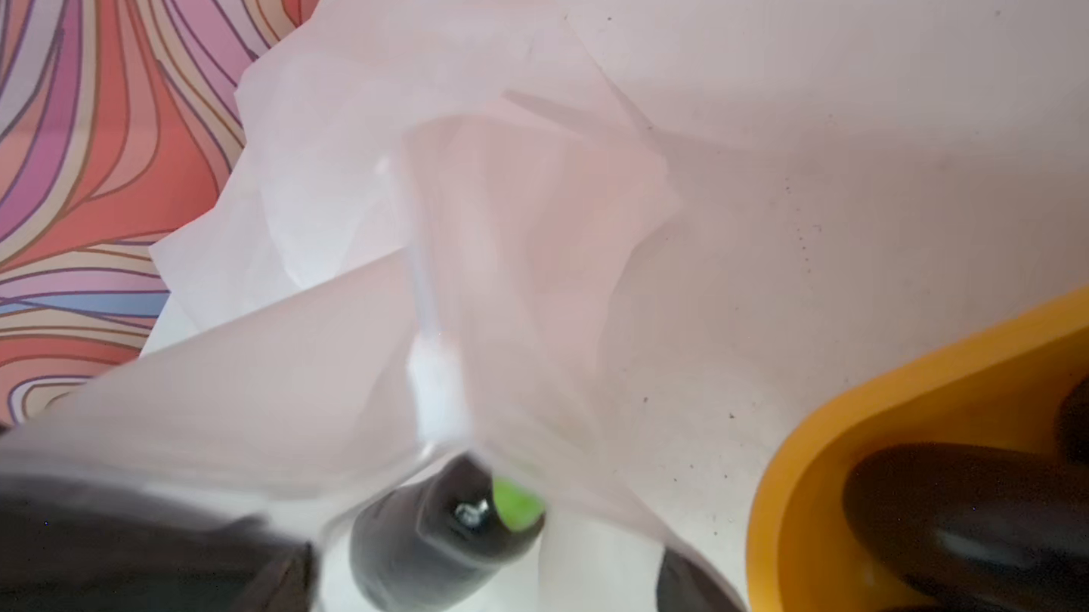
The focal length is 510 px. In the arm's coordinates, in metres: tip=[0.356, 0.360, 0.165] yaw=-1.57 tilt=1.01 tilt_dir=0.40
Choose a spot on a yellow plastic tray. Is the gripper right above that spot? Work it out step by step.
Yellow plastic tray: pixel (820, 579)
Going straight down, the gripper lands at: (675, 556)
Error right in the picture ≈ 0.051 m
Error up in the picture ≈ -0.005 m
Picture right, in the arm's axes = (cos(yaw), sin(yaw)) = (cos(-1.57), sin(-1.57)) = (0.001, -1.000)
Picture up, in the arm's axes = (-sin(yaw), cos(yaw)) = (1.000, 0.001)
Move = error right * picture right + error up * picture up = 0.051 * (0.001, -1.000) + (-0.005) * (1.000, 0.001) = (-0.005, -0.051) m
New position = tip + move = (0.356, 0.360) + (-0.005, -0.051) = (0.351, 0.309) m
Length of the move = sqrt((-0.005)^2 + (-0.051)^2) = 0.051 m
Lined up (within 0.02 m)? 0.051 >= 0.02, so no
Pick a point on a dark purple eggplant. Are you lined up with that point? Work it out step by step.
Dark purple eggplant: pixel (1081, 554)
Going straight down, the gripper lands at: (675, 556)
Error right in the picture ≈ 0.104 m
Error up in the picture ≈ 0.004 m
Picture right, in the arm's axes = (cos(yaw), sin(yaw)) = (cos(-1.57), sin(-1.57)) = (0.001, -1.000)
Picture up, in the arm's axes = (-sin(yaw), cos(yaw)) = (1.000, 0.001)
Move = error right * picture right + error up * picture up = 0.104 * (0.001, -1.000) + 0.004 * (1.000, 0.001) = (0.004, -0.104) m
New position = tip + move = (0.356, 0.360) + (0.004, -0.104) = (0.360, 0.256) m
Length of the move = sqrt(0.004^2 + (-0.104)^2) = 0.104 m
Lined up (within 0.02 m)? 0.104 >= 0.02, so no
